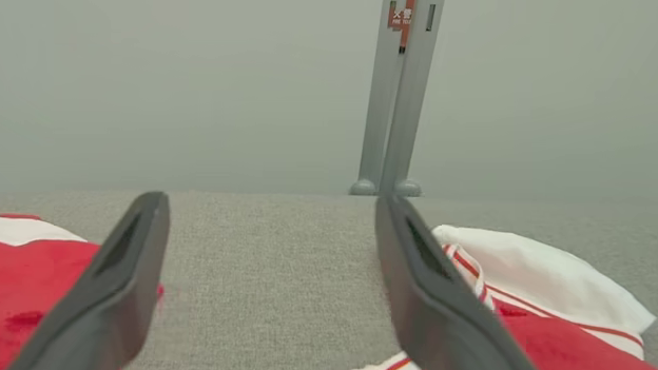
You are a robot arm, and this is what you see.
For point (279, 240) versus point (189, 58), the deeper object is point (189, 58).
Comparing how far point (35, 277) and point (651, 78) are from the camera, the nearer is point (35, 277).
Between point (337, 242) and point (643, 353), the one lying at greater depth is point (337, 242).
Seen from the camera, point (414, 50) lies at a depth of 714 mm.
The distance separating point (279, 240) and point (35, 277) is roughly 170 mm.
